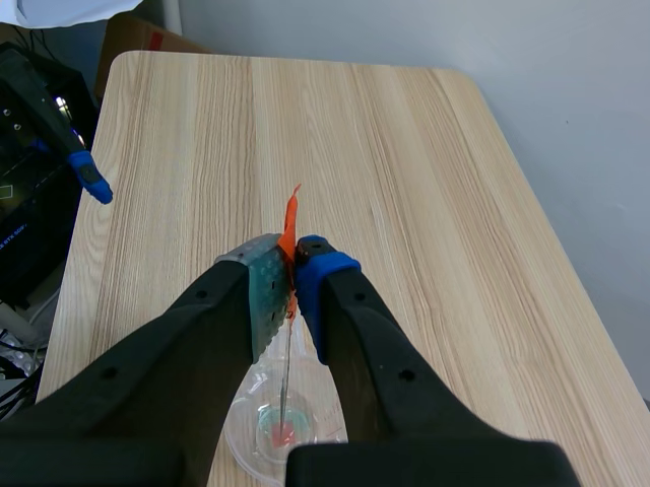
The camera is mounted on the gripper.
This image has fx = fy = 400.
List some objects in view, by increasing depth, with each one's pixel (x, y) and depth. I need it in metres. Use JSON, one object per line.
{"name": "clear plastic cup", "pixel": [254, 438], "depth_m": 0.348}
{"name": "cardboard box", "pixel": [125, 31], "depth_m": 0.862}

